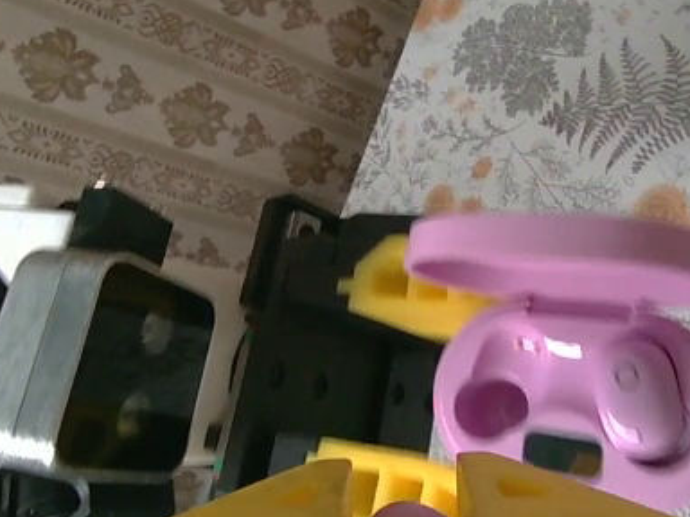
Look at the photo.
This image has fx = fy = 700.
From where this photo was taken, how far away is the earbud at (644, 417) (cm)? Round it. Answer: about 13 cm
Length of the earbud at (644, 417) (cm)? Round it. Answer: about 2 cm
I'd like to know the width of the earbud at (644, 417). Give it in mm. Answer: about 15 mm
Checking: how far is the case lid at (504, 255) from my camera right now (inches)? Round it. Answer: about 5 in
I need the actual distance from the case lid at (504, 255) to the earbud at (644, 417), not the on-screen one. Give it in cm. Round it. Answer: about 4 cm
